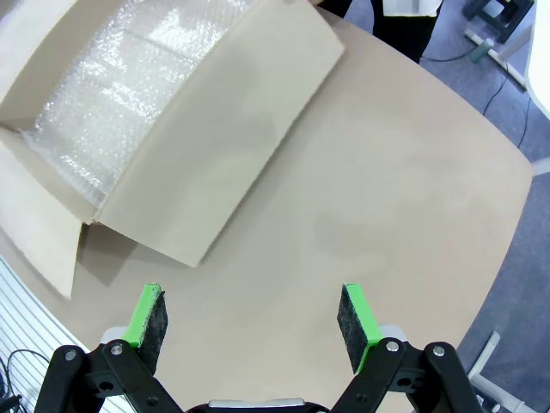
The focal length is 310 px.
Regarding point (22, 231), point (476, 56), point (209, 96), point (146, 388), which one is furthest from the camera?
point (476, 56)

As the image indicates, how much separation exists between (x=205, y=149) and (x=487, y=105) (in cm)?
154.6

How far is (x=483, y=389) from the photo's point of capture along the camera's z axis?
950 mm

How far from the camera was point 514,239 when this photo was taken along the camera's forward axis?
3.880 feet

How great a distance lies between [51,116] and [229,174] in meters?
0.31

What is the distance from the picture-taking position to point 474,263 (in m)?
0.36

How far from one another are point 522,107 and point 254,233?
1.74 metres

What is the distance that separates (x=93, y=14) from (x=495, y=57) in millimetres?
1800

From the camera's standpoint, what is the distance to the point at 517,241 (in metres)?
1.18

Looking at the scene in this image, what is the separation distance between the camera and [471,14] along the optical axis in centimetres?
122.8

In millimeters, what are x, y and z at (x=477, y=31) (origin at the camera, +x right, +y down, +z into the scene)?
(1138, -1020, 1275)

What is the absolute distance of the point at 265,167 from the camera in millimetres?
374

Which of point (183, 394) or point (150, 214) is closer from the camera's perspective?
point (150, 214)

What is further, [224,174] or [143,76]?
[143,76]

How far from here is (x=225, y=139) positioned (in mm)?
301

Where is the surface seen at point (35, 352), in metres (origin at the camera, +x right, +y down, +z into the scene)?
(-0.524, 0.305, 0.484)

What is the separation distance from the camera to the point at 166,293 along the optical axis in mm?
361

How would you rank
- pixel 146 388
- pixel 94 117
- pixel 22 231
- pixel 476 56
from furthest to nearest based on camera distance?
1. pixel 476 56
2. pixel 94 117
3. pixel 22 231
4. pixel 146 388

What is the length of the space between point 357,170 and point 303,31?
0.586 feet

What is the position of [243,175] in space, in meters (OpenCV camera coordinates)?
(-0.034, -0.040, 0.334)

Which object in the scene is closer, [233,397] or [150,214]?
[150,214]

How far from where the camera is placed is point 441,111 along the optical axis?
38.1 cm

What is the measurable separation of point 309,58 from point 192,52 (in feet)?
0.54
